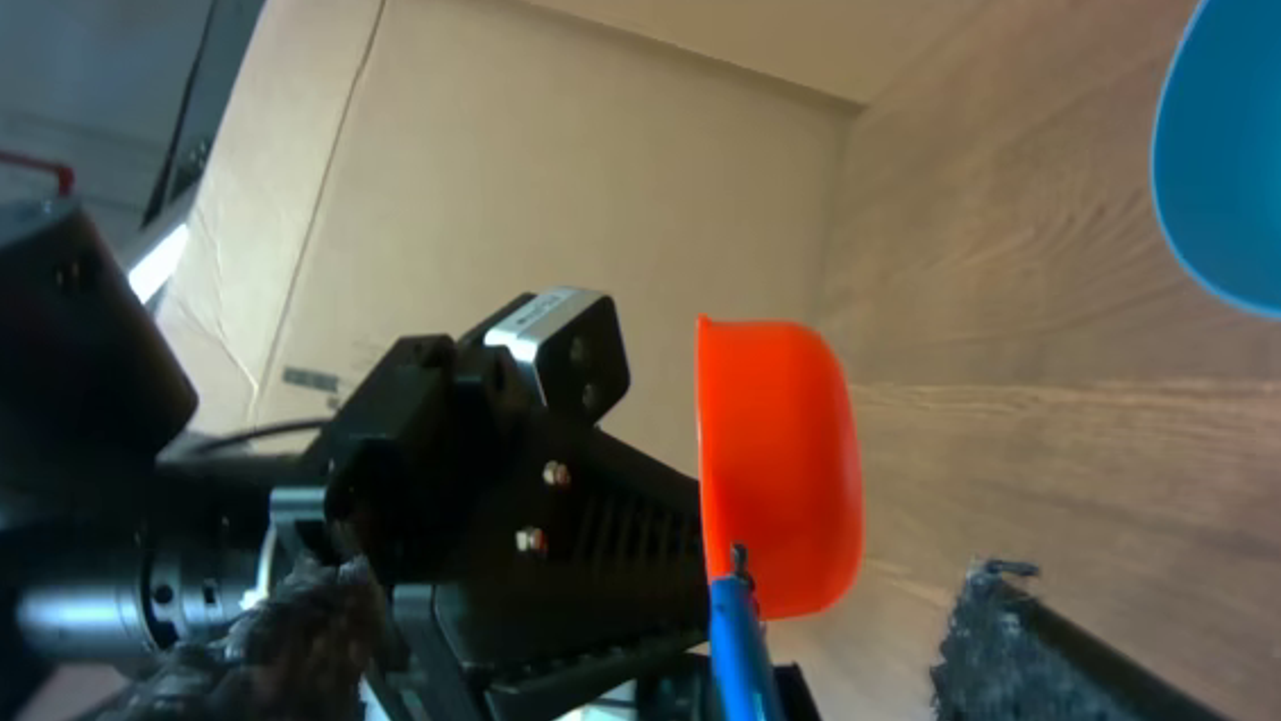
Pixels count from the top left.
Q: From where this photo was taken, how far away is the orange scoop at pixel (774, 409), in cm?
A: 14.0 cm.
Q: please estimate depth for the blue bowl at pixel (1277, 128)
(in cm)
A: 29.4 cm.
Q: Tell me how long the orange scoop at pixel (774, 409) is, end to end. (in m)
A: 0.058 m.
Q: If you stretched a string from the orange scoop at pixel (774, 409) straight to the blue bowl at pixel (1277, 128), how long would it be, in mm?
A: 290 mm.
